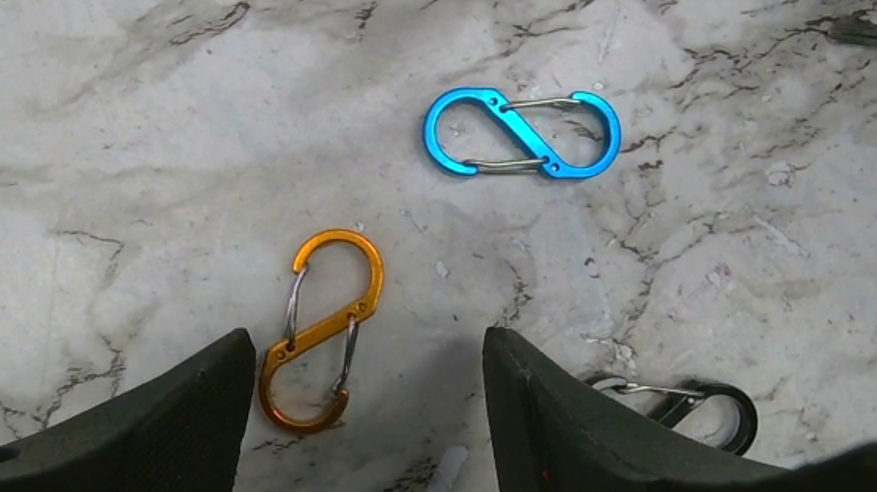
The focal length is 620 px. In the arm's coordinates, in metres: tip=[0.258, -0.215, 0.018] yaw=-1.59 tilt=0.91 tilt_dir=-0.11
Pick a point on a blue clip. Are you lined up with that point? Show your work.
Blue clip: at (503, 109)
Spot straight below the gripper: (366, 340)
Offset right in the picture ≈ 0.033 m
Offset up in the picture ≈ 0.058 m
Picture right, in the arm's axes = (cos(yaw), sin(yaw)) = (cos(-1.59), sin(-1.59)) = (-0.019, -1.000)
Picture up, in the arm's axes = (-sin(yaw), cos(yaw)) = (1.000, -0.019)
Move = offset right × picture right + offset up × picture up = 0.033 × (-0.019, -1.000) + 0.058 × (1.000, -0.019) = (0.057, -0.034) m
New position = tip + move = (0.258, -0.215) + (0.057, -0.034) = (0.315, -0.249) m
Distance to move = √(0.057² + (-0.034)²) = 0.066 m
Lined up (within 0.02 m)? 0.066 ≥ 0.02, so no
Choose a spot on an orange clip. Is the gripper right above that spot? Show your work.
Orange clip: at (355, 312)
Spot straight below the gripper: (366, 340)
Offset right in the picture ≈ -0.003 m
Offset up in the picture ≈ 0.008 m
Picture right, in the arm's axes = (cos(yaw), sin(yaw)) = (cos(-1.59), sin(-1.59)) = (-0.019, -1.000)
Picture up, in the arm's axes = (-sin(yaw), cos(yaw)) = (1.000, -0.019)
Move = offset right × picture right + offset up × picture up = -0.003 × (-0.019, -1.000) + 0.008 × (1.000, -0.019) = (0.008, 0.003) m
New position = tip + move = (0.258, -0.215) + (0.008, 0.003) = (0.266, -0.212) m
Distance to move = √(0.008² + 0.003²) = 0.009 m
Lined up (within 0.02 m)? 0.009 < 0.02, so yes
